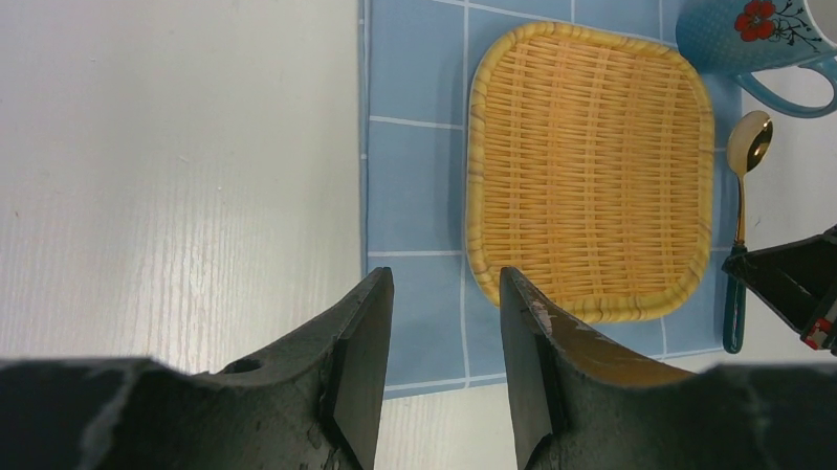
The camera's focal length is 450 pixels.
**Question:** I need the approach-axis distance from the fingertips to the woven yellow square tray at <590, 197>.
**Answer:** 13.8 centimeters.

**Question:** Tell me the sideways distance I'd have to cover to line up with the woven yellow square tray at <590, 197>.
**Answer:** 10.3 centimeters right.

**Question:** What about the blue ceramic mug at <782, 17>, within 17 centimeters of the jaw tips? Write 1 for yes and 0 for no.
**Answer:** 0

**Question:** What forward advance puts the fingertips level with the square blue cloth at <439, 9>?
**Answer:** 20.9 centimeters.

**Question:** Could you tell me how far to the left or right the square blue cloth at <439, 9> is from the fingers?
**Answer:** 0.4 centimeters left.

